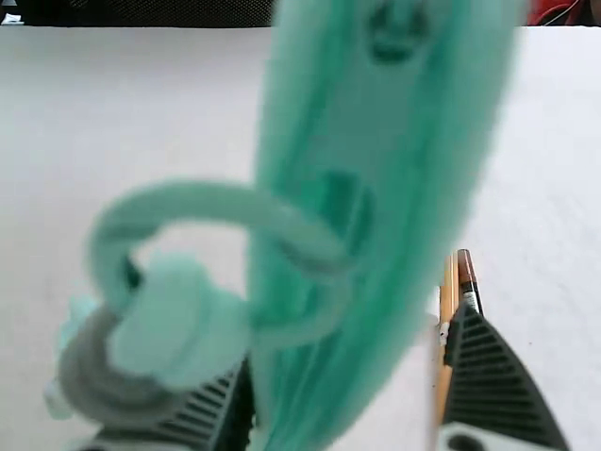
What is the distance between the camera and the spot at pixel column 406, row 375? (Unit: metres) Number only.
0.217
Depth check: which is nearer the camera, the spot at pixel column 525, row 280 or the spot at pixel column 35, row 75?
spot at pixel column 525, row 280
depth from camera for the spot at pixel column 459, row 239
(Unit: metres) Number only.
0.270
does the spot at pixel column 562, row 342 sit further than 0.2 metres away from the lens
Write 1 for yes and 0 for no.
1
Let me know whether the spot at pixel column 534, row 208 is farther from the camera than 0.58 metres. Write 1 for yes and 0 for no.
0
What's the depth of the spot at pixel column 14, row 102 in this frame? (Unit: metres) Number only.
0.312
